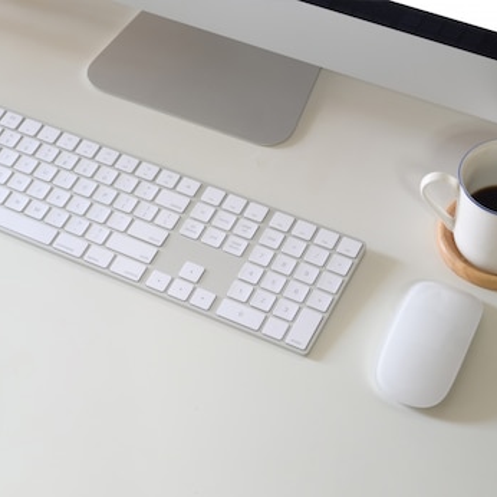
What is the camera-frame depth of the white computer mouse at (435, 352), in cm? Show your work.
Edges: (451, 286), (401, 405)
True span across the view ~ 9.8 cm
Apparent span = sqrt((451 - 401)**2 + (405 - 286)**2) = 129 px
Focal length ~ 1070 px
Distance from the camera = focal length * true span / apparent span = 1070 * 9.8 / 129 = 81.3 cm
